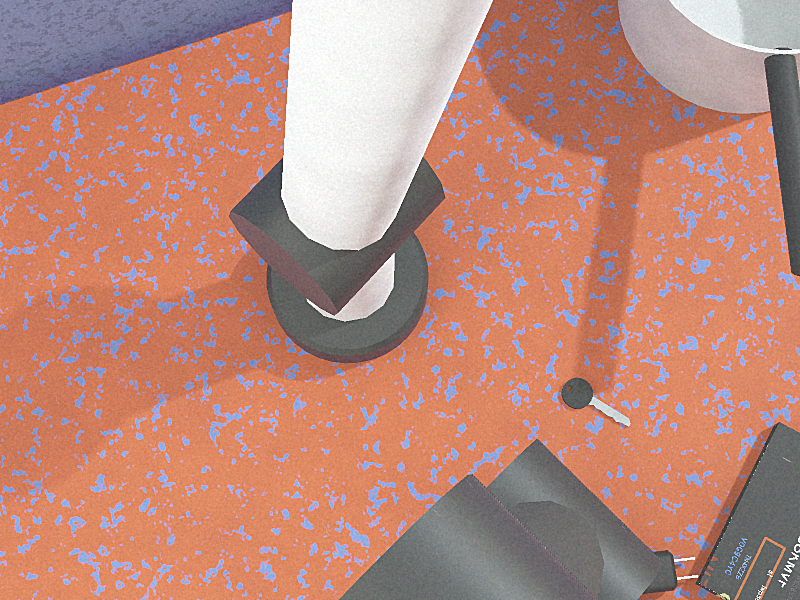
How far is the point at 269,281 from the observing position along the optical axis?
960mm

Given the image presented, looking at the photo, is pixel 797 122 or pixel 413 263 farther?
pixel 413 263

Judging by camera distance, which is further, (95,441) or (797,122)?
(95,441)

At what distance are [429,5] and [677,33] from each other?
599 millimetres

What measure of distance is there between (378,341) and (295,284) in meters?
0.137

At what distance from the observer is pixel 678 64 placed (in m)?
0.990

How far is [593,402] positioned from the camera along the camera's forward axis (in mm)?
969

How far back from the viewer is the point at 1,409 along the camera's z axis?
97.0cm

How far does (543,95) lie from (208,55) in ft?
0.892

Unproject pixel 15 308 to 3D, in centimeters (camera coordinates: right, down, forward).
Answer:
(-29.5, 0.7, 99.0)

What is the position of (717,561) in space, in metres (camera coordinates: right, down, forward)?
(0.228, 0.188, 0.928)

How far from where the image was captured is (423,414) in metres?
0.969

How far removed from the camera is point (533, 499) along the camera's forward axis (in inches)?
28.19

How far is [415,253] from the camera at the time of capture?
96.4cm

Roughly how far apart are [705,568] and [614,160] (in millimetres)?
321

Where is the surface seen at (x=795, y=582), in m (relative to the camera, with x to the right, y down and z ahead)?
(0.283, 0.202, 0.924)

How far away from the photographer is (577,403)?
38.11 inches

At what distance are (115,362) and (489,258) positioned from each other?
29.7cm

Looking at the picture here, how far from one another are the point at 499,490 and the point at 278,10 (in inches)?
20.87

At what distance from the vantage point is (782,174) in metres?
0.884
